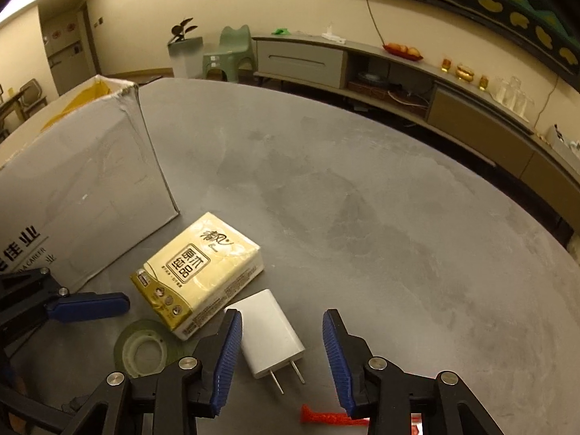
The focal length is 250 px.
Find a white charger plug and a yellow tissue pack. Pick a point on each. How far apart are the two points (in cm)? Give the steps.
White charger plug: at (273, 337), depth ≈ 12.6 cm
Yellow tissue pack: at (198, 277), depth ≈ 14.1 cm
Offset in the image plane ≈ 5.3 cm
Depth offset = 14.1 − 12.6 = 1.5 cm
Distance = √(offset in the image plane² + depth offset²) = √(5.3² + 1.5²) = 5.5 cm
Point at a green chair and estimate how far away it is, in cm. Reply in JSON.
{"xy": [230, 51], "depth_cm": 135.3}
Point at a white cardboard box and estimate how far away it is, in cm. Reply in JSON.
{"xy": [73, 194], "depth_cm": 11.7}
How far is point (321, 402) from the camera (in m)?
0.12
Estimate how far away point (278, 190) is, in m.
0.22
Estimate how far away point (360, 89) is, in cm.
110.4
